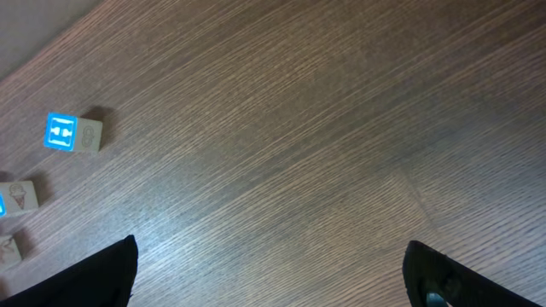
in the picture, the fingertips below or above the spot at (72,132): below
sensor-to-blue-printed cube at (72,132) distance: 9 inches
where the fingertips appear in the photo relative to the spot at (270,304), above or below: above
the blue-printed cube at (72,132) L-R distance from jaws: left 7 inches
